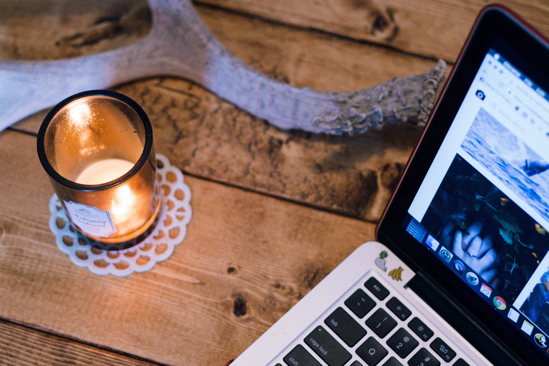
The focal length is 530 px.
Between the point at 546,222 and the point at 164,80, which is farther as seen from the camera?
the point at 164,80

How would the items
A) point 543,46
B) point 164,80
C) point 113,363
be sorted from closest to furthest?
point 543,46 → point 113,363 → point 164,80

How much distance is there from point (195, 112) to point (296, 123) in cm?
13

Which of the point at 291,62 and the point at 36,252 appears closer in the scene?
the point at 36,252

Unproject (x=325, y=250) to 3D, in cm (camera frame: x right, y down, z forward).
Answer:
(6, 8, 61)

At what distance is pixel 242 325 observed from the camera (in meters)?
0.57

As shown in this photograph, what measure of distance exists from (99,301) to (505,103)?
0.44m

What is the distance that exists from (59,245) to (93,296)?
73 millimetres

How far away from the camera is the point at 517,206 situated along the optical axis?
1.43 feet

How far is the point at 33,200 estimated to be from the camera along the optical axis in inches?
24.2

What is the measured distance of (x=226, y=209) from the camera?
0.63 metres

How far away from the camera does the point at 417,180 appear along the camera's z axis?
50 centimetres

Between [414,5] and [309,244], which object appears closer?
[309,244]

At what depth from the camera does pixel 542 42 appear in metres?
0.37

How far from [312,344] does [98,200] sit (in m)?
0.25

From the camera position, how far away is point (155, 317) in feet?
1.87

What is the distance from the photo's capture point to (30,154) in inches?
25.2

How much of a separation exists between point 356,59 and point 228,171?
0.78 ft

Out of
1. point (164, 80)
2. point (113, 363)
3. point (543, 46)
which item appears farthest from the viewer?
point (164, 80)

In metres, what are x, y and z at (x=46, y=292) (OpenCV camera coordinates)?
(-0.25, 0.12, 0.57)

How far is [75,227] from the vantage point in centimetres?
58

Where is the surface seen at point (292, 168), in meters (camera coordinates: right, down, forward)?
(0.02, -0.02, 0.66)

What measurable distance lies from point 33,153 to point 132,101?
0.19 metres
